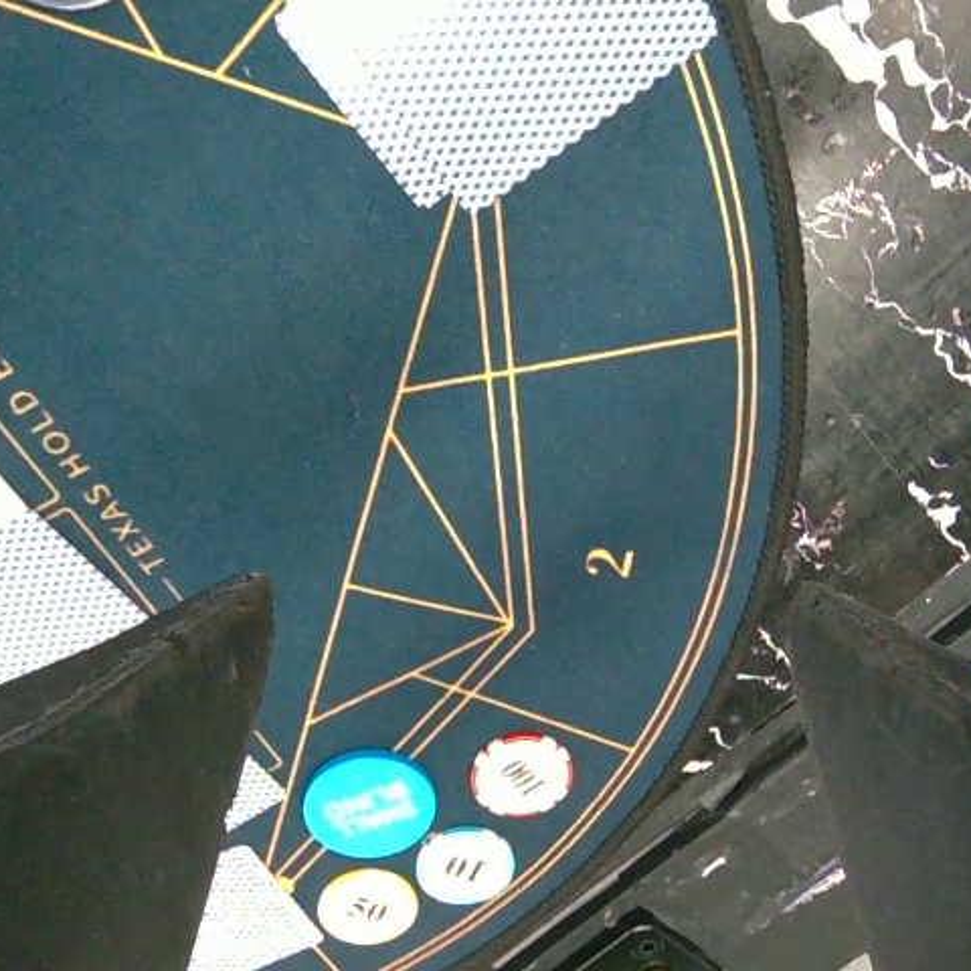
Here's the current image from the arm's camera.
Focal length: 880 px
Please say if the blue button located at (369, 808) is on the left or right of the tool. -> Left for the blue button located at (369, 808).
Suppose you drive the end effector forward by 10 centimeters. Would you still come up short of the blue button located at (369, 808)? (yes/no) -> No
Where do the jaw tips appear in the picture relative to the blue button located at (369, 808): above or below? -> In the picture, the jaw tips are above the blue button located at (369, 808).
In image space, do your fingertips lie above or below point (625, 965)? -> The fingertips appear above point (625, 965) in the 2D image.
